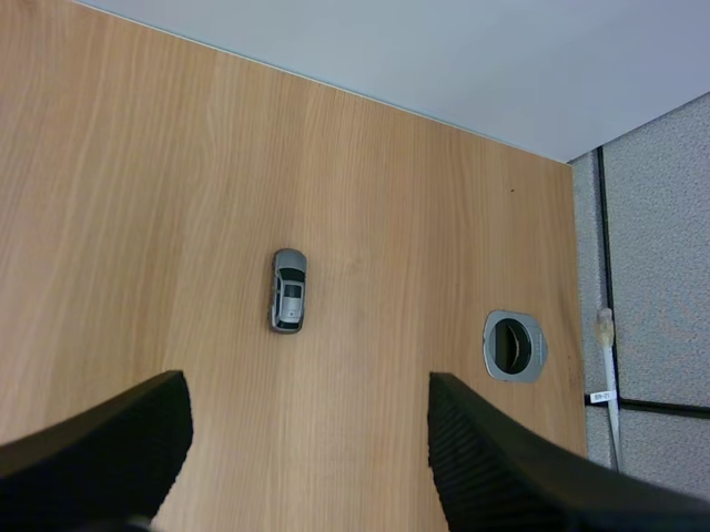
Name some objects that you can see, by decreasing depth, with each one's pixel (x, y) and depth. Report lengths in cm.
1. white cable: [604, 329]; 39.7 cm
2. silver toy car: [290, 266]; 33.9 cm

